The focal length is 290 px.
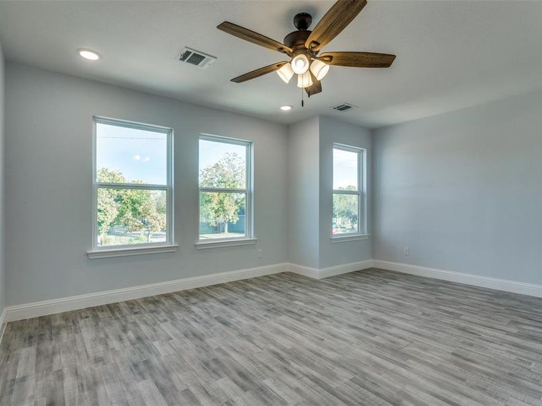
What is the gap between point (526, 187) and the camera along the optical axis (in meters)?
3.91

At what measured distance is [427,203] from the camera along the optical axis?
4.93m

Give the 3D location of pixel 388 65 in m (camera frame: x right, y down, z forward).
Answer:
(0.94, -1.09, 2.34)

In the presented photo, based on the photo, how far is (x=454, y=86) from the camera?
3.60 metres

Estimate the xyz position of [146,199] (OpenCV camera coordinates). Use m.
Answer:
(-1.64, -0.05, 3.88)

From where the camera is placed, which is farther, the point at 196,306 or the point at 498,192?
the point at 498,192

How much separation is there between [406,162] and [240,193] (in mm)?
2992

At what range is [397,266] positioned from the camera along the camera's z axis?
5.29m

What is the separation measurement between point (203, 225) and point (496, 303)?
3.91m

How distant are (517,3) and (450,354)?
2.67 m

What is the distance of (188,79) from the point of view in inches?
134

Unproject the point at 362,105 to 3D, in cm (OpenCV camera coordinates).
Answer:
(135, -143, 432)

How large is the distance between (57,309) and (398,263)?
5.06 meters

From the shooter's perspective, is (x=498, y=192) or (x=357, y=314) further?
(x=498, y=192)

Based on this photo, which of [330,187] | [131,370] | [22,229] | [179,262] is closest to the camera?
[131,370]

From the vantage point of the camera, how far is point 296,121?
5.15m

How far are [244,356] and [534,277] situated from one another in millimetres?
3940

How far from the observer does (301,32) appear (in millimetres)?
2140

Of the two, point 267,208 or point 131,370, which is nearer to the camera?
point 131,370

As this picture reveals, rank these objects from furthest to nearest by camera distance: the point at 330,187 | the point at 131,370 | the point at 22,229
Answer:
the point at 330,187 → the point at 22,229 → the point at 131,370

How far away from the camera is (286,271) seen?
17.2 feet

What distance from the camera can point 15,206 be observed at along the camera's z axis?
3014 mm

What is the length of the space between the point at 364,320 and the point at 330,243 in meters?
2.00
